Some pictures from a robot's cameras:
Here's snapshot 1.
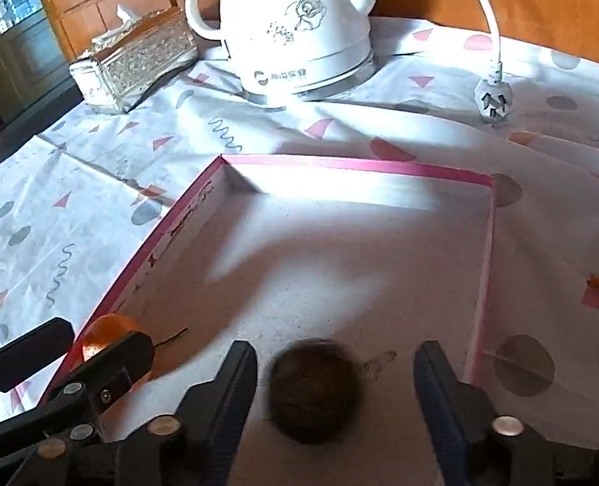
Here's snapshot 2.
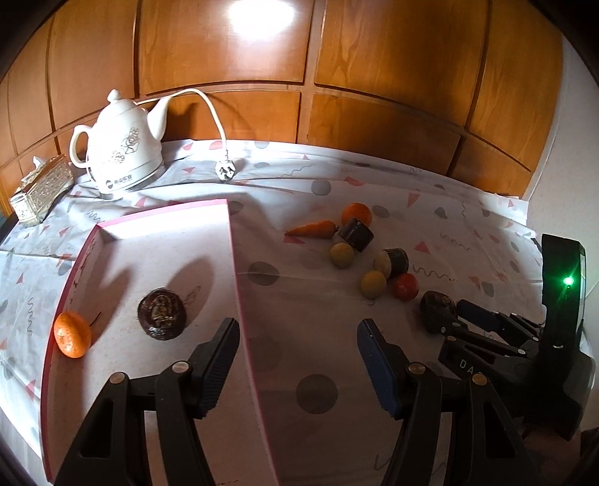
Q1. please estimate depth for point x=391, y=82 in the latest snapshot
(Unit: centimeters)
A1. 33.1

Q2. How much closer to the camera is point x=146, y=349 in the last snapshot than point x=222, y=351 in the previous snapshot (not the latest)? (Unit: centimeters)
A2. 4.9

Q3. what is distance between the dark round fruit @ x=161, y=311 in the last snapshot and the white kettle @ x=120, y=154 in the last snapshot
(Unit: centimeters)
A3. 30.6

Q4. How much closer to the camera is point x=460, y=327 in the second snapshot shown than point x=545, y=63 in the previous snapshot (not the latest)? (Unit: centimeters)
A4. 16.4

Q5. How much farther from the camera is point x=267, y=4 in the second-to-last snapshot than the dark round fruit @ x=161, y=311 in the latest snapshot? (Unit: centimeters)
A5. 15.9

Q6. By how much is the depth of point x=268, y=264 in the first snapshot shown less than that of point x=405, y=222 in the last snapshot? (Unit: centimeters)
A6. 9.5

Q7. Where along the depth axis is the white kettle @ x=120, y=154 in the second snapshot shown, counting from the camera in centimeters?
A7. 26.4

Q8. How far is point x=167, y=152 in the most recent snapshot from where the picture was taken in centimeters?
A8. 39.6

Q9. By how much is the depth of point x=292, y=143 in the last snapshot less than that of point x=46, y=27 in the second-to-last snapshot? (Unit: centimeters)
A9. 243.3

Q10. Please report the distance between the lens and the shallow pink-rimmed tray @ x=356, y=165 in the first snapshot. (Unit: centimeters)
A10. 23.7

